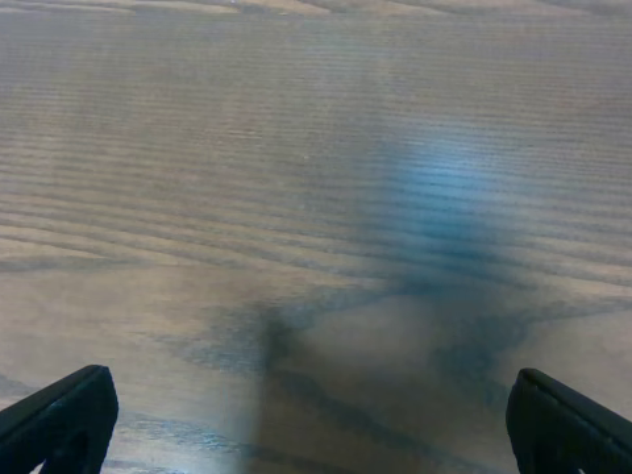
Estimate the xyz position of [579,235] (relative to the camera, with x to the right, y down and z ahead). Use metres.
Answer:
(0.123, -0.001, 0.201)

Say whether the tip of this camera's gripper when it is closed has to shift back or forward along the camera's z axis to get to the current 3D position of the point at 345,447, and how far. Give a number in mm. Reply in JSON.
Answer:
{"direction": "forward", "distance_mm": 74}

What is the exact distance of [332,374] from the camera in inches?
7.14

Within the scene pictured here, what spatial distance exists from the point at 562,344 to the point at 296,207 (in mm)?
134

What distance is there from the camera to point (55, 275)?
0.21 m

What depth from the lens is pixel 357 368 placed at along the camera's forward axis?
0.18 meters

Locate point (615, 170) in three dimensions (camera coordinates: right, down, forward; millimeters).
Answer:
(149, -33, 215)

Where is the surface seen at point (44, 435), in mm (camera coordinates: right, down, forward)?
(-47, 34, 72)

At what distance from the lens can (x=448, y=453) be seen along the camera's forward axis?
0.17 m

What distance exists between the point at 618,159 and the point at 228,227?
200 millimetres

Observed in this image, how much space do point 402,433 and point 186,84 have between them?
223 millimetres

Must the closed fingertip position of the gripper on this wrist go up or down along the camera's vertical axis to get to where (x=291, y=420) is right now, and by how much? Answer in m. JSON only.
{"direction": "down", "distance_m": 0.041}

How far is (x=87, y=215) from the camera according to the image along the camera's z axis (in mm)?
222

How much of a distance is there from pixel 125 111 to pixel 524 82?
0.23 metres

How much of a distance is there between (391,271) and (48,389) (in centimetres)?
14.8

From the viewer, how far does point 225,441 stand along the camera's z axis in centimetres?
17.3

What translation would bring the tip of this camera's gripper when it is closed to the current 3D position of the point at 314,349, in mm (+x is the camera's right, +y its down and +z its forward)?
(2, 15, 91)

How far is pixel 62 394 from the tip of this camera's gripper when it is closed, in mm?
48

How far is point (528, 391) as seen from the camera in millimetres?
86

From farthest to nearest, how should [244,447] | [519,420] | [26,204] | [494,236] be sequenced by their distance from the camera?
[26,204] > [494,236] > [244,447] > [519,420]

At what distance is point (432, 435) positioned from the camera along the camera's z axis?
16.9 cm

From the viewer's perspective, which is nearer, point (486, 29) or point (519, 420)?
point (519, 420)

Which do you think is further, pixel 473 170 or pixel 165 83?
pixel 165 83

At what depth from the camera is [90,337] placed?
0.20 m

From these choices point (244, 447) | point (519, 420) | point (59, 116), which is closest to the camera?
point (519, 420)

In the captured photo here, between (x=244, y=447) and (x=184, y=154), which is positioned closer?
(x=244, y=447)

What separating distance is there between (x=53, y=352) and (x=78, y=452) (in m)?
0.13
